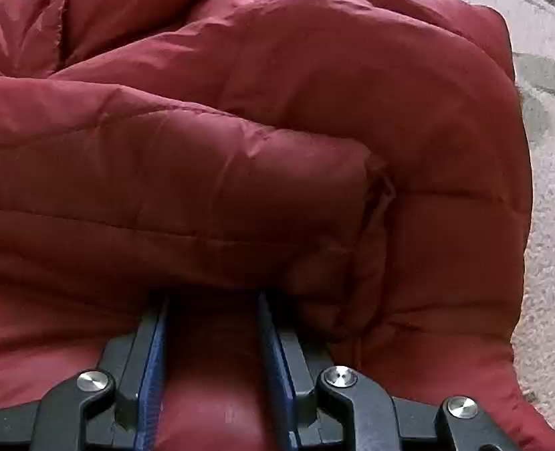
> How far off is pixel (357, 202) from pixel (438, 353) in centimeters?
4.4 centimeters
> Pixel (305, 170) farther than pixel (316, 446) by in centimeters?
2.6 centimeters
> Please tell me the depth of pixel (263, 411) as seen from the camera. I need it in centimeters.
9.2 centimeters
> Estimate the depth separation of pixel (150, 62) relative to pixel (438, 353). I need it in centimeters.
2.8 centimeters
> Say the depth of pixel (357, 202). I need it in centimeters.
9.7 centimeters
> Tell me how far into the scene pixel (523, 219) sits, measured from the camera. I need it in centimeters.
10.5 centimeters
